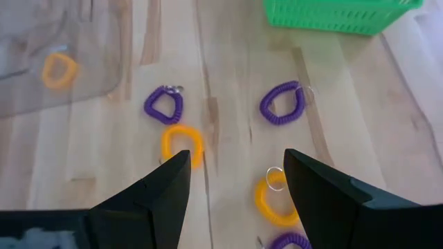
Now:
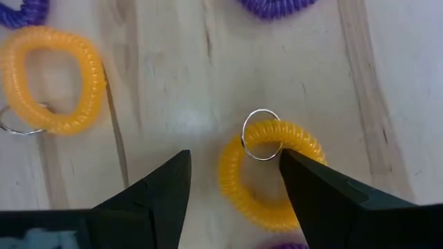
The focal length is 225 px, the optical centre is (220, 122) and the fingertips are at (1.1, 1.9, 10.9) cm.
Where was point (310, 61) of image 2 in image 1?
[296, 143]
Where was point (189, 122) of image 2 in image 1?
[240, 170]
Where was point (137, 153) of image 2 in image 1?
[214, 184]
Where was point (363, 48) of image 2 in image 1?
[320, 139]
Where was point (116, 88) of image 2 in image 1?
[207, 153]
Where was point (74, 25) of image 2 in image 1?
[191, 124]
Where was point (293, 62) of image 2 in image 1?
[288, 144]
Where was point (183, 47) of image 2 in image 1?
[239, 135]
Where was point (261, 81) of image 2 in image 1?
[274, 153]
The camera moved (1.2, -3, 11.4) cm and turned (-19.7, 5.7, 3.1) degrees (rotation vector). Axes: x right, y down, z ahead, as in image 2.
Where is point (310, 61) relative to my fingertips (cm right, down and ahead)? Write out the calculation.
Same point in image 1: (296, 143)
Lens distortion: small, but the parallax is too slight for a reliable depth
Depth by eye: about 9.3 cm
Right of the camera = (x - centre x) * depth / focal length = (310 - 220) * 9.3 / 225 = 3.7 cm
Down from the camera = (y - centre y) * depth / focal length = (61 - 122) * 9.3 / 225 = -2.5 cm
Offset = (right, down, depth) - fingertips = (3.7, -2.5, 9.3) - (1.1, 1.9, 10.9) = (2.6, -4.4, -1.6) cm
If I closed now, would that point be between the fingertips? no
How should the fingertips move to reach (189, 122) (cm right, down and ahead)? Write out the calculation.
Same point in image 1: (240, 170)
Lens distortion: small
Corrected for the turn = (240, 170) rotated by (19.7, -5.7, -3.1) degrees = (218, 91)
Parallax in y = 91 - 122 = -31 px
Pixels from centre = 91 - 122 = -31 px
Depth = (focal length * move down - pixels from centre * move ahead) / parallax = (225 * (-3) - (-31) * 11.4) / (-31) = (-675 - (-353.4)) / (-31) = -321.6 / (-31) = 10.4 cm
Right of the camera = (x - centre x) * depth / focal length = (189 - 220) * 10.4 / 225 = -1.4 cm
Down from the camera = (y - centre y) * depth / focal length = (122 - 122) * 10.4 / 225 = 0.0 cm
Offset = (right, down, depth) - fingertips = (-1.4, 0.0, 10.4) - (1.1, 1.9, 10.9) = (-2.5, -1.9, -0.5) cm
If I closed now, would that point be between the fingertips? no
